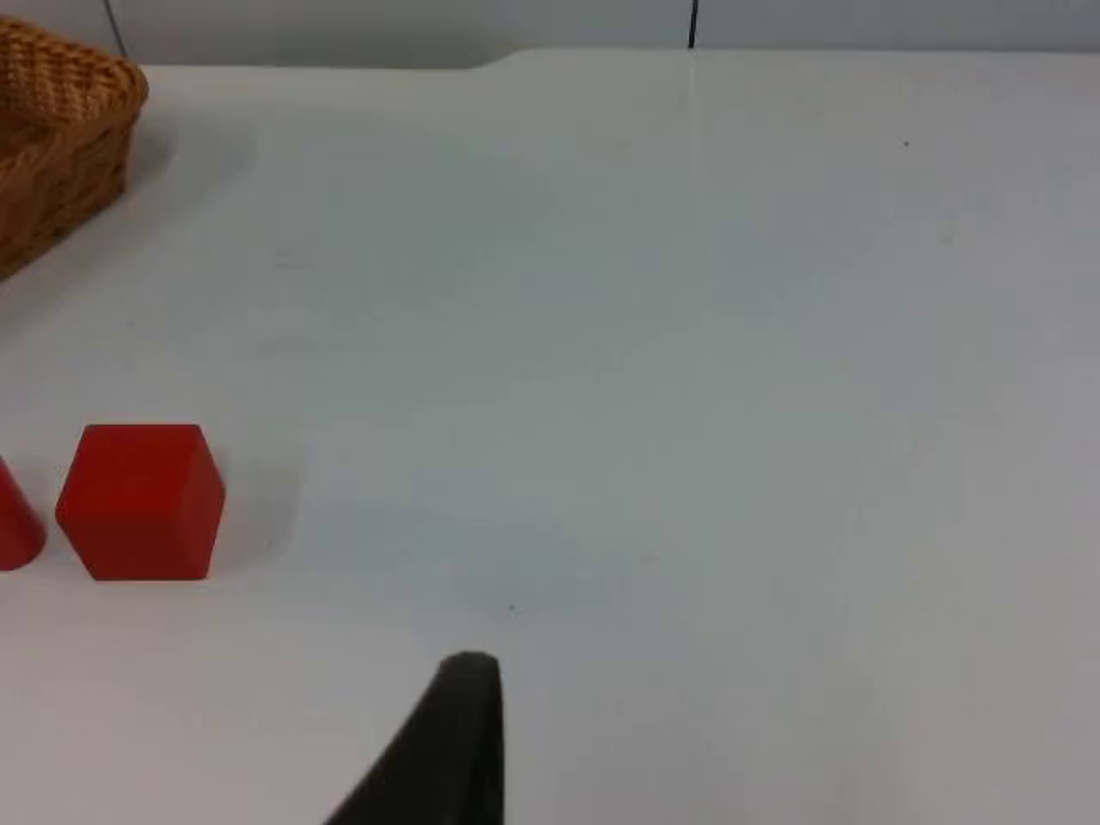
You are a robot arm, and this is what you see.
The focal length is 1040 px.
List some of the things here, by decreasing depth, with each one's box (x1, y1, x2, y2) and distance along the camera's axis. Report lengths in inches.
brown wicker basket: [0, 15, 148, 280]; 24.7 in
red cube: [57, 425, 225, 579]; 16.4 in

